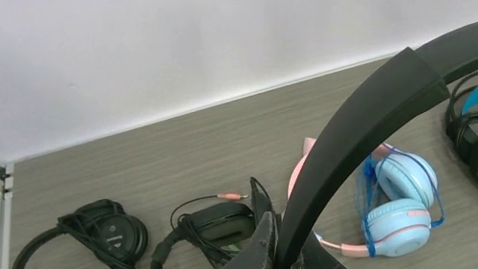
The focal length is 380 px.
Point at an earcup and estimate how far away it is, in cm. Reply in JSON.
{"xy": [401, 223], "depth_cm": 46.4}
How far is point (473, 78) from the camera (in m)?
0.64
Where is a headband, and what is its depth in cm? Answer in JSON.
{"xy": [406, 86], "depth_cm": 7.4}
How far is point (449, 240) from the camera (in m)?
0.53
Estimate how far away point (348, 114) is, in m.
0.09
